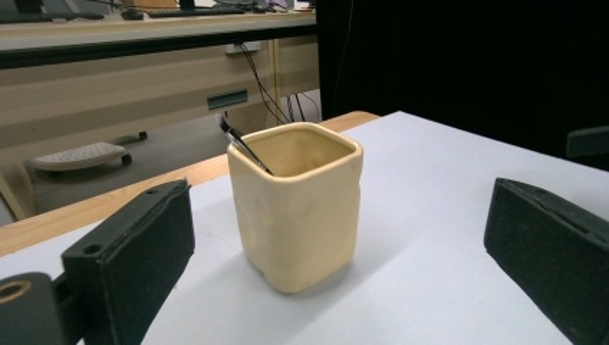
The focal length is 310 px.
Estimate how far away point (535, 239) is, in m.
0.08
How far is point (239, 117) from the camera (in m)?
2.02
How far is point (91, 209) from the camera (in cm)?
38.0
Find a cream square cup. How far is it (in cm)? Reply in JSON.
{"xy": [296, 204], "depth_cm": 19.8}
